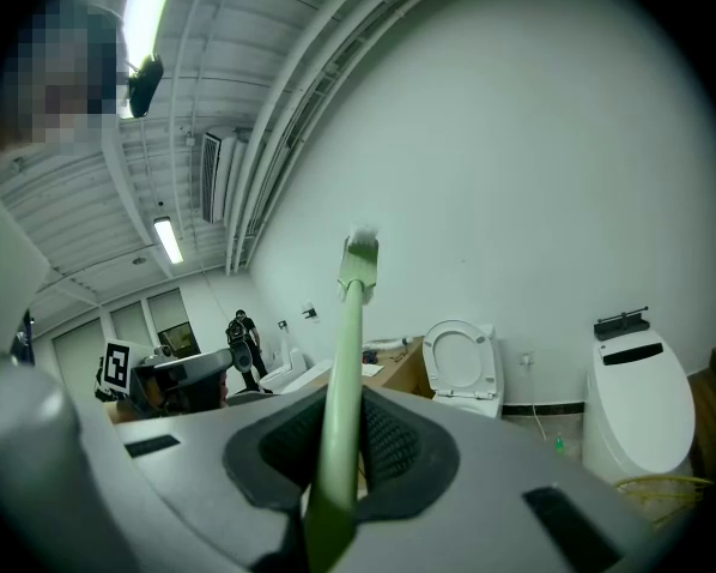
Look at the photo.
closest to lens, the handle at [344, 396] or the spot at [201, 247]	The handle at [344, 396]
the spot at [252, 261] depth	3.20 meters
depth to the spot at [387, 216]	1.13 meters
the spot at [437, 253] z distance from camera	0.97 meters
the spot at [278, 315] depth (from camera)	2.98 meters
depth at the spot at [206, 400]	0.18 meters
